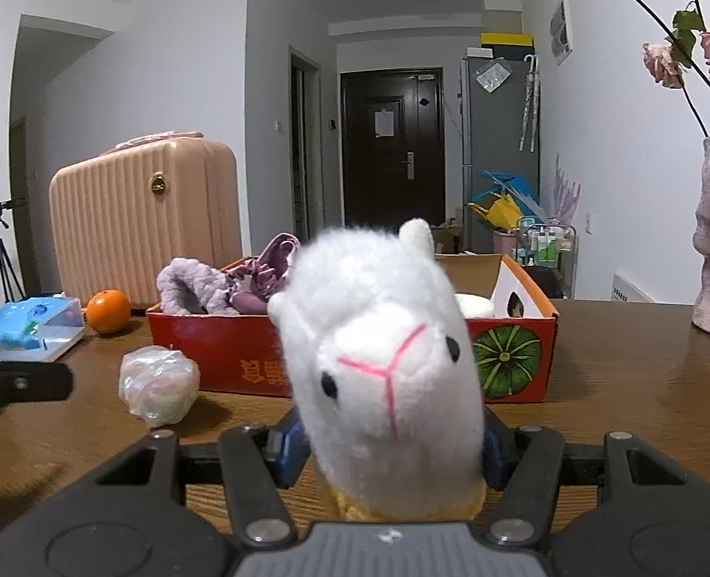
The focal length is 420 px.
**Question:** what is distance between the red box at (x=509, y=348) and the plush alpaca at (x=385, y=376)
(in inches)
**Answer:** 8.8 inches

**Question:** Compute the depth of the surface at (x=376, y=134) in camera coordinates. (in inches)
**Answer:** 176.6 inches

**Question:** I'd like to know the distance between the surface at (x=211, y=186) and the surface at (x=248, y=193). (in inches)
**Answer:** 92.5 inches

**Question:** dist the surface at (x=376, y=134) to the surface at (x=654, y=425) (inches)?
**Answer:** 182.6 inches

